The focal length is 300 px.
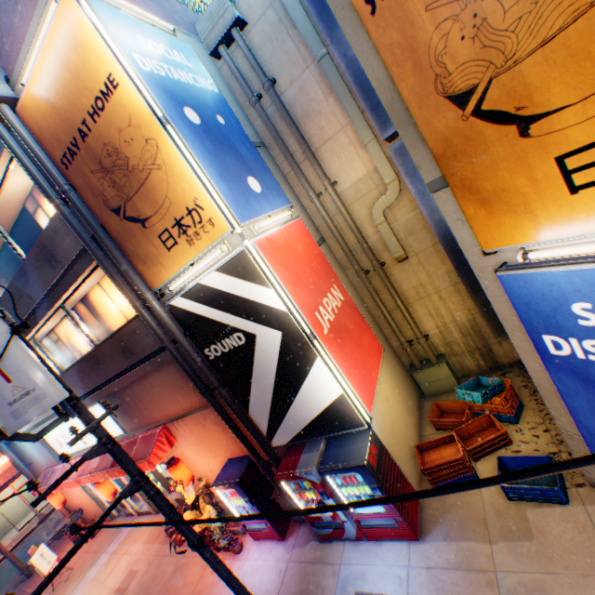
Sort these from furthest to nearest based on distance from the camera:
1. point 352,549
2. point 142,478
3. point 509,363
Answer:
1. point 509,363
2. point 352,549
3. point 142,478

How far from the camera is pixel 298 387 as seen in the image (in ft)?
20.5

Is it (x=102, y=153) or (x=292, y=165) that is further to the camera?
(x=292, y=165)

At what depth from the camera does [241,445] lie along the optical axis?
8.13 metres

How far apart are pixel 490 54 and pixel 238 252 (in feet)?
13.6

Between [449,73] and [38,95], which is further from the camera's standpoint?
[38,95]

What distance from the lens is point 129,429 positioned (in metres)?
10.5

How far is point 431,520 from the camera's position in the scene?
19.8 ft

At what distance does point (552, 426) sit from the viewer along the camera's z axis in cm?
624

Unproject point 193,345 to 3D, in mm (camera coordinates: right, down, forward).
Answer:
(-2487, 1149, 7137)

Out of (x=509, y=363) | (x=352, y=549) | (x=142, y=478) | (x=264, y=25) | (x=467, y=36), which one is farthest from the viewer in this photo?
(x=509, y=363)

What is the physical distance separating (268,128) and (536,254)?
6.72m

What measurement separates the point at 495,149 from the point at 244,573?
1011 cm

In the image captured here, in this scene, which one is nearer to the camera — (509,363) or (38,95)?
(38,95)

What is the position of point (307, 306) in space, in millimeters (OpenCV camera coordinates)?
(200, 181, 6102)

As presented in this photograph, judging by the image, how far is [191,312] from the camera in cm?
645

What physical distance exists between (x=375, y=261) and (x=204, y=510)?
858 centimetres

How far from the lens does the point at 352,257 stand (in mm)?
8219

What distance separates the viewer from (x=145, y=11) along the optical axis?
20.1 ft

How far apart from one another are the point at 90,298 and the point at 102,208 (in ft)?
15.3

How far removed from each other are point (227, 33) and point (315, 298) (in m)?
6.55

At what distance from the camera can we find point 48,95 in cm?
544

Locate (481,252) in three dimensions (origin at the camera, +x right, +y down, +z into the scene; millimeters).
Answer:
(2342, -575, 3795)
